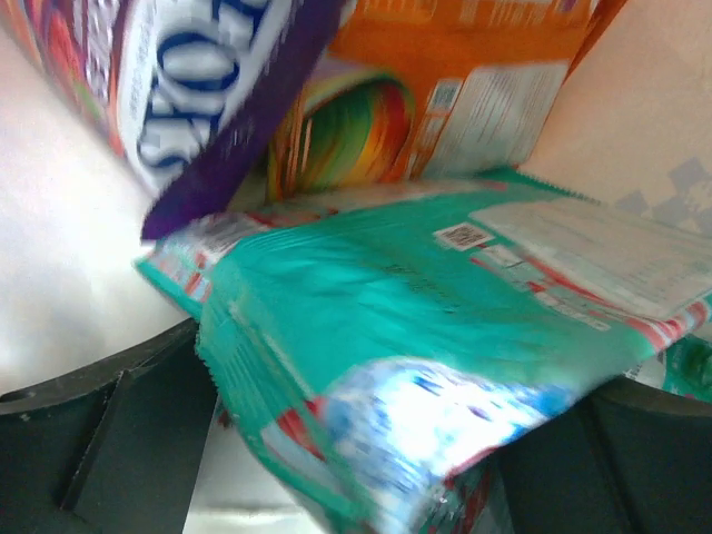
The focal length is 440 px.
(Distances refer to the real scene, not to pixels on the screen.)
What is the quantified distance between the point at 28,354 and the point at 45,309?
0.014 m

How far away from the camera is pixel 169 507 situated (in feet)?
0.342

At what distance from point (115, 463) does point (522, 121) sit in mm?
187

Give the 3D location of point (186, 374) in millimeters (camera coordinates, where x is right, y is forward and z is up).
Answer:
(-44, 114, -28)

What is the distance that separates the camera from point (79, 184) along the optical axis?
15.2 cm

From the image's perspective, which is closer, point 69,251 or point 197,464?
point 197,464

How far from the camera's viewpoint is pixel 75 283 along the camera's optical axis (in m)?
0.139

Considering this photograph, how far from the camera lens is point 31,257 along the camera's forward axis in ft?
0.452

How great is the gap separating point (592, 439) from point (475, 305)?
32 millimetres

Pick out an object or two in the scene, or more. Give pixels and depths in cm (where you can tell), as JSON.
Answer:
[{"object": "teal pouch", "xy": [423, 302]}, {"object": "orange pouch", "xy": [467, 67], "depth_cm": 14.9}, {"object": "purple pouch", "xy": [224, 90]}]

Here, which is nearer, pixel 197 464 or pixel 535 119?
pixel 197 464

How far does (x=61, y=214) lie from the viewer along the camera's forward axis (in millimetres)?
146

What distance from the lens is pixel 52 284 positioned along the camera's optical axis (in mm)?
137

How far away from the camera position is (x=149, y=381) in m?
0.093

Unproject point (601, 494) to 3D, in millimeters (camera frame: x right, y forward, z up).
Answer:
(42, 74, -38)

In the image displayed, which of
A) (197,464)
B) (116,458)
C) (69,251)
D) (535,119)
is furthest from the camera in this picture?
(535,119)

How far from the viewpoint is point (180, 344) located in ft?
0.363

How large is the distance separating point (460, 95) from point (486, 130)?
0.029 m
